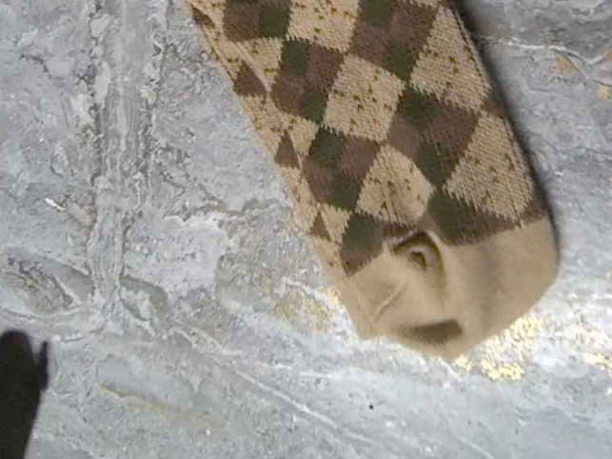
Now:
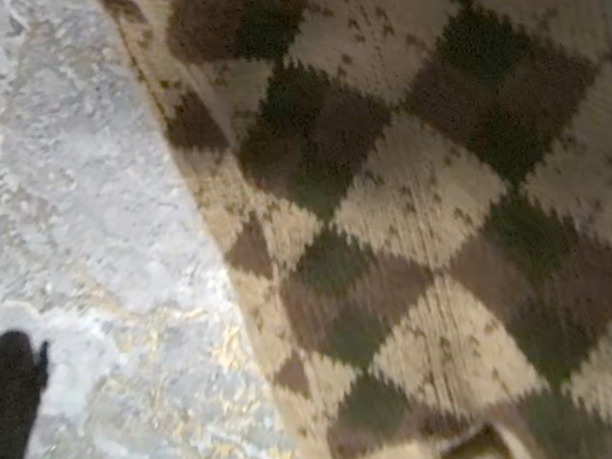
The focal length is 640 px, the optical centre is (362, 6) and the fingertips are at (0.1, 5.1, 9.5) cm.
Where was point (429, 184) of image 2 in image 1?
[368, 93]
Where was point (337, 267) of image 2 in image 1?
[328, 148]
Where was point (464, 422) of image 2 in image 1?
[405, 228]
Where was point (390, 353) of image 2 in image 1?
[364, 197]
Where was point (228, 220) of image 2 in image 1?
[273, 136]
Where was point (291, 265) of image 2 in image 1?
[306, 153]
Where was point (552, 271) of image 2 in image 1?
[428, 123]
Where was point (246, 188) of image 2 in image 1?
[278, 114]
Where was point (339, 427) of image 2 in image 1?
[345, 249]
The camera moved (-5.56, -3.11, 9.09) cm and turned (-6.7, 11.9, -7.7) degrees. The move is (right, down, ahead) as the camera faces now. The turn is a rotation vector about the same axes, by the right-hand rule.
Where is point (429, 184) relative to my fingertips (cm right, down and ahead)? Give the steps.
Match in image 1: (368, 93)
Lens distortion: small
Corrected for the turn = (368, 93) rotated by (6.7, -11.9, 7.7) degrees = (227, 10)
Shift in x = 227 - 429 = -202 px
Pixels from centre = 227 - 362 = -135 px
Depth = (focal length * move right - pixels from centre * move ahead) / shift = (640 * (-5.56) - (-135) * 9.09) / (-202) = (-3558.4 - (-1227.15)) / (-202) = -2331.25 / (-202) = 11.5 cm
Right of the camera: about 1.2 cm
Down from the camera: about 3.0 cm
From the fingertips = (right, down, depth) - fingertips = (1.2, 3.0, 11.5) - (0.1, 5.1, 9.5) = (1.1, -2.1, 2.0) cm
Is that point where the fingertips would close? no
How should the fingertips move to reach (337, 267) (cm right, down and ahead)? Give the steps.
Match in image 1: (328, 148)
Lens distortion: small
Corrected for the turn = (328, 148) rotated by (6.7, -11.9, 7.7) degrees = (179, 60)
Shift in y = 60 - 267 = -207 px
Pixels from centre = 60 - 6 = 54 px
Depth = (focal length * move down - pixels from centre * move ahead) / shift = (640 * (-3.11) - 54 * 9.09) / (-207) = (-1990.4 - 490.86) / (-207) = -2481.26 / (-207) = 12.0 cm
Right of the camera: about -0.5 cm
Down from the camera: about 4.6 cm
From the fingertips = (right, down, depth) - fingertips = (-0.5, 4.6, 12.0) - (0.1, 5.1, 9.5) = (-0.6, -0.5, 2.5) cm
Is that point where the fingertips would close? no
